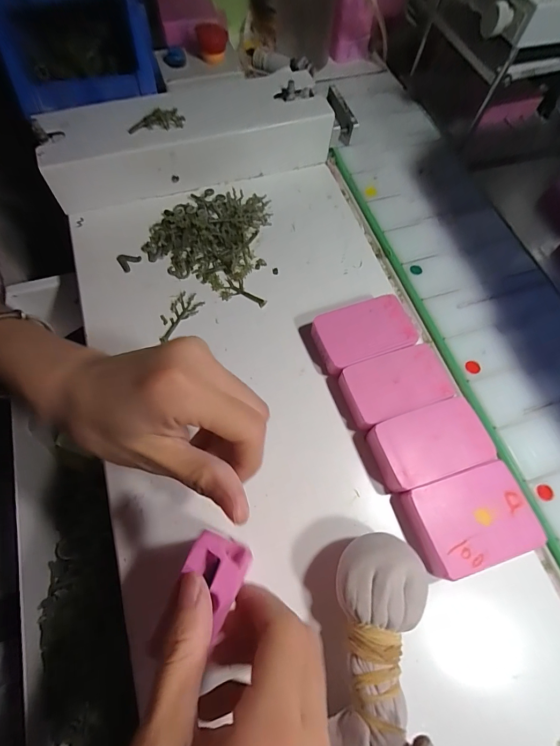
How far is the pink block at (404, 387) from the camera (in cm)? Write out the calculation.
Endpoints: (346, 406), (445, 366)
Real span ~ 7.7 cm
Span in the image = sqrt((445 - 346)**2 + (406 - 366)**2) = 107 px
Focal length ~ 350 px
Distance from the camera = focal length * real span / span in the image = 350 * 7.7 / 107 = 25.2 cm
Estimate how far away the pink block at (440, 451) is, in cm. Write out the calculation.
Endpoints: (377, 466), (484, 427)
Real span ~ 7.7 cm
Span in the image = sqrt((484 - 377)**2 + (466 - 427)**2) = 114 px
Distance from the camera = focal length * real span / span in the image = 350 * 7.7 / 114 = 23.6 cm
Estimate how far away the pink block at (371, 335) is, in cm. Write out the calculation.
Endpoints: (317, 350), (408, 313)
Real span ~ 7.5 cm
Span in the image = sqrt((408 - 317)**2 + (350 - 313)**2) = 98 px
Distance from the camera = focal length * real span / span in the image = 350 * 7.5 / 98 = 26.8 cm
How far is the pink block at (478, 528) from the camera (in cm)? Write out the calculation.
Endpoints: (411, 544), (526, 499)
Real span ~ 7.8 cm
Span in the image = sqrt((526 - 411)**2 + (544 - 499)**2) = 123 px
Distance from the camera = focal length * real span / span in the image = 350 * 7.8 / 123 = 22.2 cm
